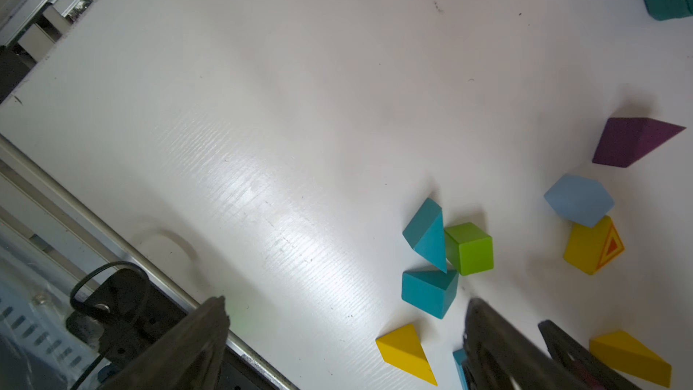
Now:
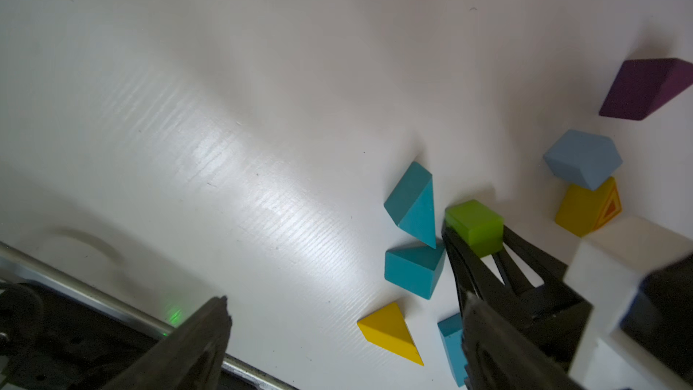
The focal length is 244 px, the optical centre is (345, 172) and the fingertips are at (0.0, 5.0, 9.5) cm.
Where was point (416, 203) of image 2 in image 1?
[428, 230]
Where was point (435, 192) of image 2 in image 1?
[447, 223]
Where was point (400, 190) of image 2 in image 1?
[416, 220]
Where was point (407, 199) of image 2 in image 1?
[421, 227]
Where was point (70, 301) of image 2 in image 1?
[154, 289]
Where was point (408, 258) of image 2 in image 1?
[422, 279]
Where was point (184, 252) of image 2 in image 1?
[240, 256]
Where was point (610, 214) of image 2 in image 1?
[613, 251]
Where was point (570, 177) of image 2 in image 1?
[569, 215]
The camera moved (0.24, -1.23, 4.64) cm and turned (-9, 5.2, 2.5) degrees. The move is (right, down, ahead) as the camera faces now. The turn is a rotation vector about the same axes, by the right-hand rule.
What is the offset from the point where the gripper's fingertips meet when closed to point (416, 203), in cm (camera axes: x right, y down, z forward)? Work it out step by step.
Same point in image 1: (428, 230)
Lens distortion: small, but non-square pixels can throw off triangulation
Estimated depth ~ 16.7 cm
Right of the camera = (x - centre x) * depth / focal length = (416 - 345) * 16.7 / 244 = 4.9 cm
Down from the camera = (y - centre y) * depth / focal length = (203 - 172) * 16.7 / 244 = 2.1 cm
From the fingertips = (right, down, depth) - fingertips = (4.9, 2.1, 16.7) - (0.0, 5.0, 9.5) = (4.9, -2.9, 7.2) cm
Between the fingers? no
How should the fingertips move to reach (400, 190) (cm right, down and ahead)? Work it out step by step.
Same point in image 1: (416, 220)
Lens distortion: small, but non-square pixels can throw off triangulation
Estimated depth ~ 18.5 cm
Right of the camera ~ 4.1 cm
Down from the camera ~ 1.2 cm
From the fingertips = (right, down, depth) - fingertips = (4.1, 1.2, 18.5) - (0.0, 5.0, 9.5) = (4.1, -3.8, 9.0) cm
Between the fingers? no
